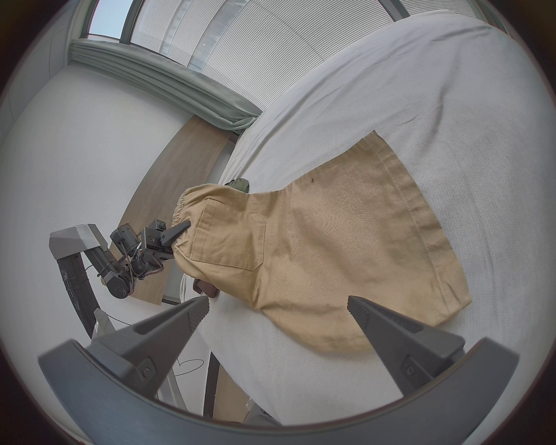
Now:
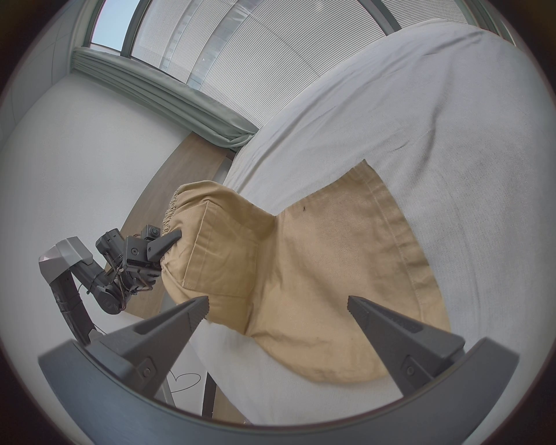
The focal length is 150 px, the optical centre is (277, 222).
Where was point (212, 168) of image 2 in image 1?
[214, 151]
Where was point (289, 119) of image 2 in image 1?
[295, 99]
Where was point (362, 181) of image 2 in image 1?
[372, 151]
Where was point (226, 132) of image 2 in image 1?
[229, 114]
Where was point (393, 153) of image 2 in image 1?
[402, 126]
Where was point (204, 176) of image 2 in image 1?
[207, 159]
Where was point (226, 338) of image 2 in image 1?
[233, 314]
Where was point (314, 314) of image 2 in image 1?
[325, 283]
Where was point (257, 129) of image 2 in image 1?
[261, 112]
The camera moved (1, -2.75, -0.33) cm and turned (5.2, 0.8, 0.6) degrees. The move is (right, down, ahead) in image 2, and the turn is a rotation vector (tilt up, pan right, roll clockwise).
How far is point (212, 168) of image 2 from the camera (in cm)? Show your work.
Same point in image 1: (214, 151)
Lens distortion: too large to triangulate
Estimated depth ≈ 115.2 cm
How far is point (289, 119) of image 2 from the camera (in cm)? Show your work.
Same point in image 1: (295, 99)
Lens distortion: too large to triangulate
Estimated depth ≈ 65.1 cm
